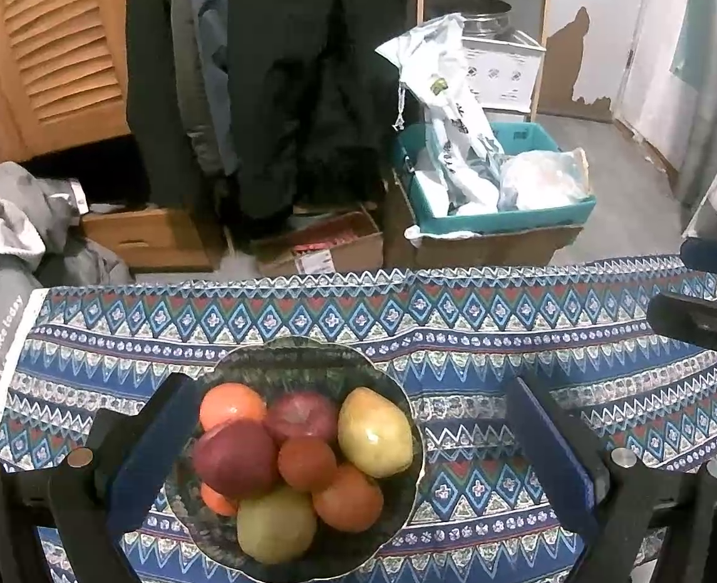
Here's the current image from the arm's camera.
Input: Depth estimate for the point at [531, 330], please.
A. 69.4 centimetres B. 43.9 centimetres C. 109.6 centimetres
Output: B.
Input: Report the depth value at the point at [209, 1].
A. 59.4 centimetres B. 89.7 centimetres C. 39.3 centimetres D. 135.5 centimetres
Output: C.
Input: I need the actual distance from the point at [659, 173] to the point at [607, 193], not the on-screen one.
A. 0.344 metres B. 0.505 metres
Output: B.
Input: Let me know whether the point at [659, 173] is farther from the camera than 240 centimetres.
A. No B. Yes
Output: A.
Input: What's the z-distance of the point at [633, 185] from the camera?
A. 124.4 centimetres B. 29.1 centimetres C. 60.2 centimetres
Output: A.
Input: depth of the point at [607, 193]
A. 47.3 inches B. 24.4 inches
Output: A.
